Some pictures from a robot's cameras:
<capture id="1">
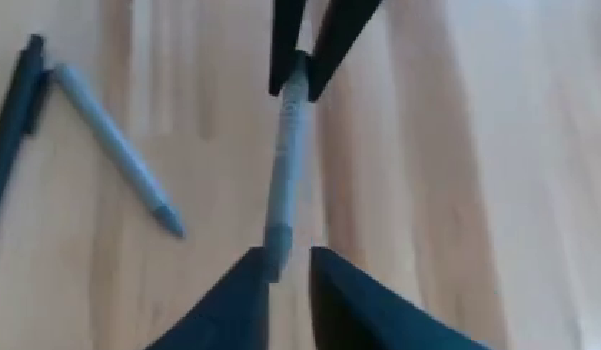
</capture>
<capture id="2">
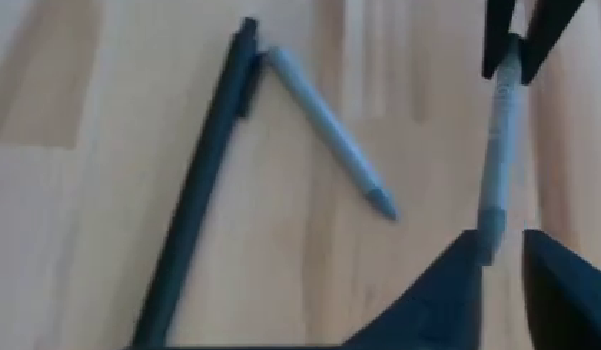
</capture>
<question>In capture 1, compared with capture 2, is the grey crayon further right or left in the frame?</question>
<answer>Left</answer>
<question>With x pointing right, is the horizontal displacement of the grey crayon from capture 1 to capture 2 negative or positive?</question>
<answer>Positive</answer>
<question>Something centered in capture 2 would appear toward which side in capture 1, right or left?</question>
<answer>Left</answer>
